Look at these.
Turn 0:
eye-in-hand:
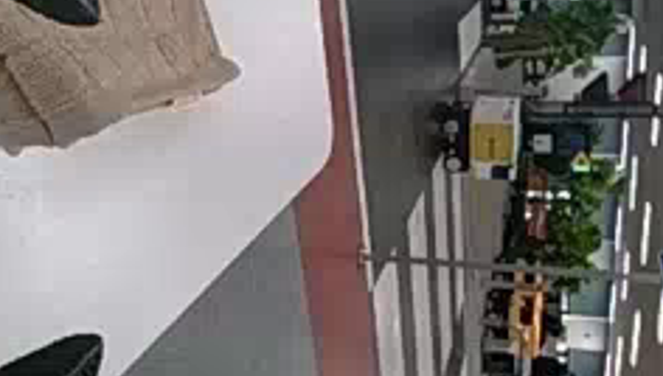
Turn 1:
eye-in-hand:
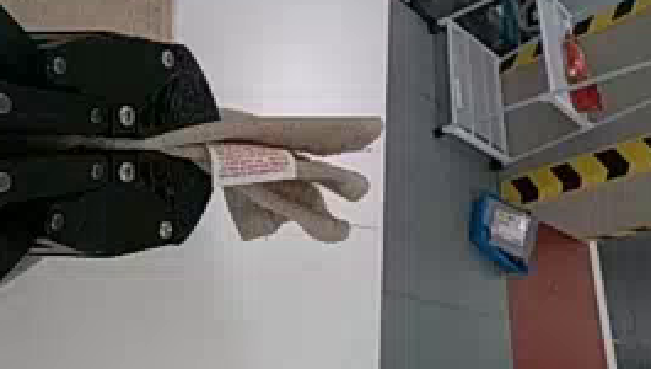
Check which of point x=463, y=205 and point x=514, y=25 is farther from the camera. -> Point x=514, y=25.
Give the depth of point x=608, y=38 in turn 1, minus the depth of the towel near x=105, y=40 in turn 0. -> 1.7 metres.
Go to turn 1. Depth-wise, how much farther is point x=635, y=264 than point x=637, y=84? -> 1.3 metres.
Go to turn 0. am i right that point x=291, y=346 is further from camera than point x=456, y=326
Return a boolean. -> False
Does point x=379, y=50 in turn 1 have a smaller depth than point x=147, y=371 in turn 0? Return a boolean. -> True
